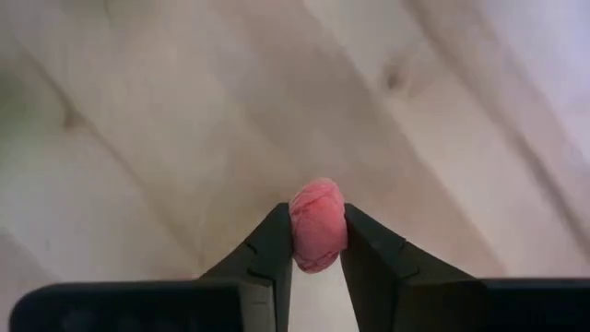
the point at (411, 184) camera distance ... 0.129 m.
the point at (275, 248) camera distance ... 0.071 m.
the point at (432, 214) distance to camera ... 0.132 m.
distance camera to the point at (544, 255) ... 0.145 m.
depth gap the point at (342, 53) vs the point at (368, 297) ... 0.043 m.
distance from the point at (342, 53) to the point at (544, 255) ... 0.138 m.
the point at (368, 297) distance from the point at (517, 212) ... 0.108 m.
the point at (517, 212) camera depth ... 0.140 m.
